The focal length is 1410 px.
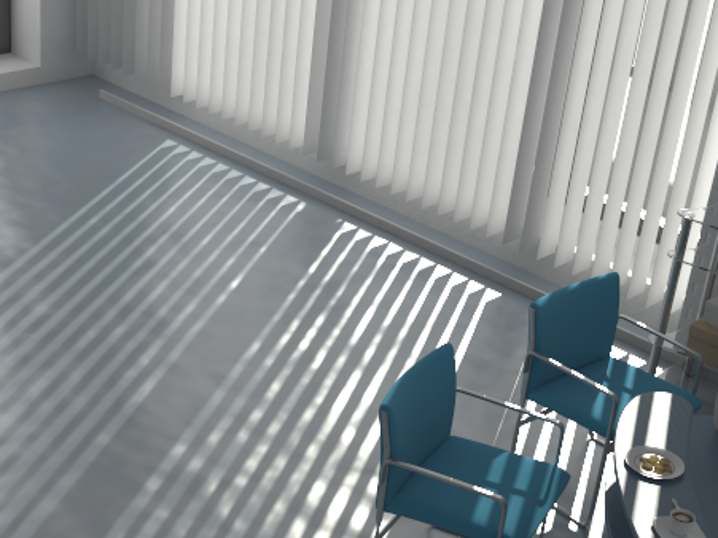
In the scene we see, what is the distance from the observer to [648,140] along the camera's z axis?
607cm

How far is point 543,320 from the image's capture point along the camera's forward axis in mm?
4896

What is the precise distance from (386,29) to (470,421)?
2.25 meters

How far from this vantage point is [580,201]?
6441 millimetres

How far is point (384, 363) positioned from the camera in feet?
19.1

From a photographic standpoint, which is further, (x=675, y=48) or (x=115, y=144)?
(x=115, y=144)

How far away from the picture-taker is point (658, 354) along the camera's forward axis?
5658 millimetres

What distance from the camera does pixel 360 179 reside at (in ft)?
23.5

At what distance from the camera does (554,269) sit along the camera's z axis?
671 cm

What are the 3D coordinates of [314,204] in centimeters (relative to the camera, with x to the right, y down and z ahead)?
(-22, -32, 726)

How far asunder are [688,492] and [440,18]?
11.9 ft

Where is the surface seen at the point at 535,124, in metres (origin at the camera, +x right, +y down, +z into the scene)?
(0.81, -0.66, 6.49)

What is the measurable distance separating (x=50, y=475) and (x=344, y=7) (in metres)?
3.12

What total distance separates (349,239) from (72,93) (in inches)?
89.6

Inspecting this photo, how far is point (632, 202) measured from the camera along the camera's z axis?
6174 mm

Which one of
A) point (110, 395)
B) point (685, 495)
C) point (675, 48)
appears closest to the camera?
point (685, 495)

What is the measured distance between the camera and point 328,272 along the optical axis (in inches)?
258

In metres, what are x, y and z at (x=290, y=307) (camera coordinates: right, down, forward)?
(-0.29, 0.17, 6.19)

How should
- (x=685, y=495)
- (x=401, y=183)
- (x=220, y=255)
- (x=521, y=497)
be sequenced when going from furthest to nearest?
(x=401, y=183) → (x=220, y=255) → (x=521, y=497) → (x=685, y=495)

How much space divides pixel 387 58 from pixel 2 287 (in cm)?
217

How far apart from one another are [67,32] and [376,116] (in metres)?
2.28

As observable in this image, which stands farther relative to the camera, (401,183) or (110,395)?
(401,183)

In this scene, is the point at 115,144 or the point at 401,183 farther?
the point at 115,144
